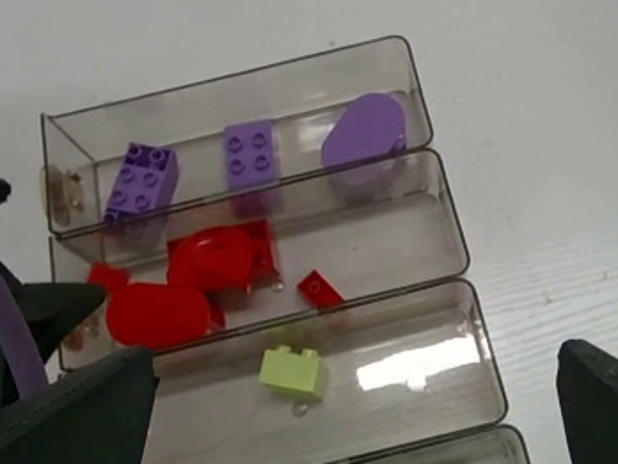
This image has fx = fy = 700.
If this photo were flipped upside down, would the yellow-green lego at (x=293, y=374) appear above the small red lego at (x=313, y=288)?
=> Yes
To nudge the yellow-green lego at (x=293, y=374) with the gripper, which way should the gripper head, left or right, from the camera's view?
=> Left
